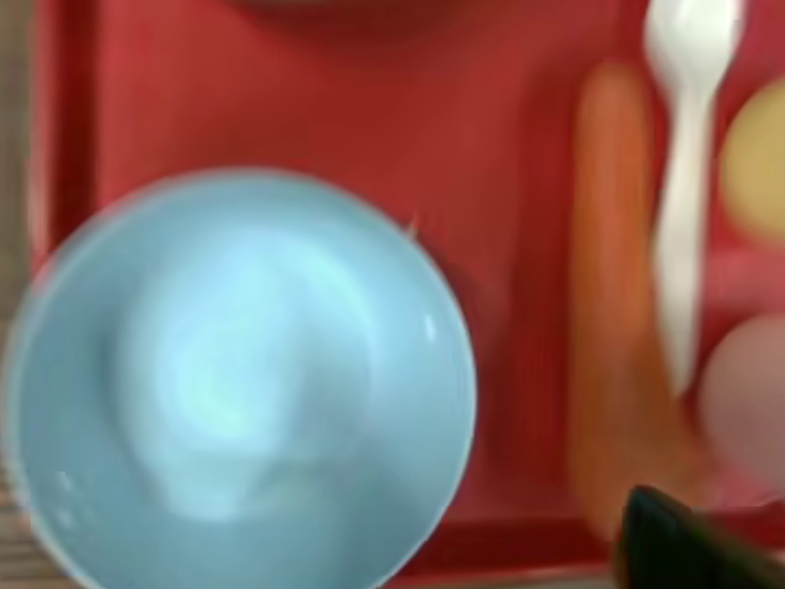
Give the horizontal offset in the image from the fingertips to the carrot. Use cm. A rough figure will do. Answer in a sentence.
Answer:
With respect to the gripper tips, the lateral displacement of the carrot is 10 cm to the right.
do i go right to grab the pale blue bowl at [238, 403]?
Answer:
no
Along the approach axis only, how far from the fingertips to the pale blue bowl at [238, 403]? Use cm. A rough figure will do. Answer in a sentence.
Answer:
Depth-wise, along the approach, the pale blue bowl at [238, 403] lies in front of the fingers by 11 cm.
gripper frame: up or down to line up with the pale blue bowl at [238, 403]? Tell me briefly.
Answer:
Move down.
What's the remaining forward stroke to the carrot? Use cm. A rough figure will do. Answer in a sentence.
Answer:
The forward distance from the fingertips along the approach axis to the carrot is 10 cm.
